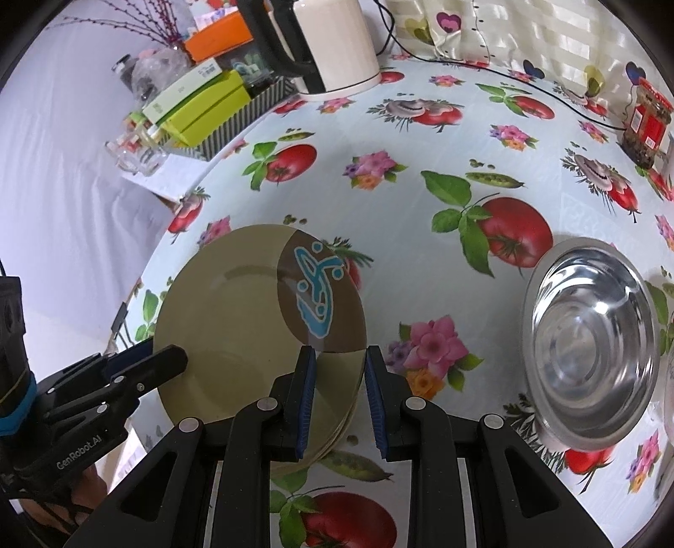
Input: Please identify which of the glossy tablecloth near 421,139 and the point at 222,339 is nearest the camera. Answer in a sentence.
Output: In the comparison between the glossy tablecloth near 421,139 and the point at 222,339, the closer to the camera is the point at 222,339.
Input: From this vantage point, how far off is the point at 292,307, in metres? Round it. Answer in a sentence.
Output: The distance from the camera to the point at 292,307 is 0.14 m.
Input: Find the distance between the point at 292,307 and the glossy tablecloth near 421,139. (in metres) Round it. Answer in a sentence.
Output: The distance of the point at 292,307 from the glossy tablecloth near 421,139 is about 0.22 m.
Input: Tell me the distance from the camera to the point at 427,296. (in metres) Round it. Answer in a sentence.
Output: The point at 427,296 appears at a camera distance of 0.17 m.
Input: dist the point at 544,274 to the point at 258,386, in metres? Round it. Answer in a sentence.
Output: The real-world distance between the point at 544,274 and the point at 258,386 is approximately 0.17 m.
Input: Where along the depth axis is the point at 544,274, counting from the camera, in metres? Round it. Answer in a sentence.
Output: Relative to the camera, the point at 544,274 sits at a depth of 0.11 m.
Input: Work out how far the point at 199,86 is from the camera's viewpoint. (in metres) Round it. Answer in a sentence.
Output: From the lens, the point at 199,86 is about 0.28 m away.
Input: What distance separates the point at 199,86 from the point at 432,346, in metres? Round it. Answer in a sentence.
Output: The point at 199,86 and the point at 432,346 are 0.48 m apart.
